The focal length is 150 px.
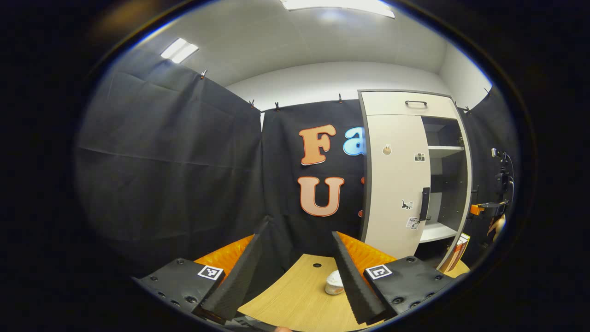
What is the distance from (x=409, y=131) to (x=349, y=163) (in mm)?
547

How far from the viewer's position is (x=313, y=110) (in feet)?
3.795

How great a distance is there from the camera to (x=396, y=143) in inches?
19.24

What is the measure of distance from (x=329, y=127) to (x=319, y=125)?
0.089 meters

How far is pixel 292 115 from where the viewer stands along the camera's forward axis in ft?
4.007

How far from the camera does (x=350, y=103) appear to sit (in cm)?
105.4

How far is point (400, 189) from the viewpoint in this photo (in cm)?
46.3

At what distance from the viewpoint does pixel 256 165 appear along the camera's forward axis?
1106mm

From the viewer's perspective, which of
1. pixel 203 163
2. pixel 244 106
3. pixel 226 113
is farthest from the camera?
pixel 244 106

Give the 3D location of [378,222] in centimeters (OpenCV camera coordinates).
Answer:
(33.9, 24.5, 48.2)

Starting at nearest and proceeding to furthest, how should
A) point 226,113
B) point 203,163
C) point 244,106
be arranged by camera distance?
1. point 203,163
2. point 226,113
3. point 244,106

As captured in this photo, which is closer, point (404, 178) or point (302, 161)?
point (404, 178)

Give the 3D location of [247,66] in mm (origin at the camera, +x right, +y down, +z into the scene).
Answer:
(-914, -2276, 2146)

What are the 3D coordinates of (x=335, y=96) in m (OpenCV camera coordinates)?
(0.370, -0.723, 1.132)

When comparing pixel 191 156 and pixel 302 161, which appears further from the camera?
pixel 302 161

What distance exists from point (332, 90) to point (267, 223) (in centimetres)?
219.5

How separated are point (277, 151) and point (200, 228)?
86.2 cm

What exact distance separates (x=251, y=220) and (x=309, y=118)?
1.000 metres

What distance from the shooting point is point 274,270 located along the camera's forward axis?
0.967 m

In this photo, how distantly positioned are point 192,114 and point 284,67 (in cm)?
260.3

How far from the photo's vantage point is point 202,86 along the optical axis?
643 mm

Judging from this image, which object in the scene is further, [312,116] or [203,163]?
[312,116]

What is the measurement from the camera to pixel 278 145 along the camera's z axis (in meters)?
1.204
